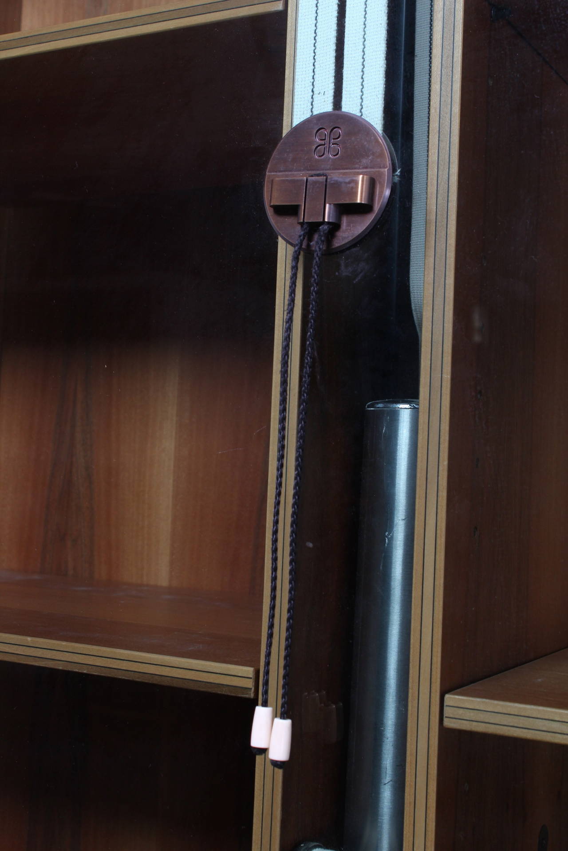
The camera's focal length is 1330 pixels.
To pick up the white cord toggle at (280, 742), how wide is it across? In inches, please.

0.5 inches

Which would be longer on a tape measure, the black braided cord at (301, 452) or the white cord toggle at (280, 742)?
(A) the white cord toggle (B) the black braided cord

B

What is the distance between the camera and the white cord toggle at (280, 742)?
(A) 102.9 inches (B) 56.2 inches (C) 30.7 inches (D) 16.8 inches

C

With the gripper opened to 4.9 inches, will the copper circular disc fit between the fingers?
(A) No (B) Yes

B

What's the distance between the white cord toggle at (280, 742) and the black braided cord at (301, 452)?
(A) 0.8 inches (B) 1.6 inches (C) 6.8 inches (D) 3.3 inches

C

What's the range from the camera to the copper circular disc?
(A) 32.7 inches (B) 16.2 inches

A

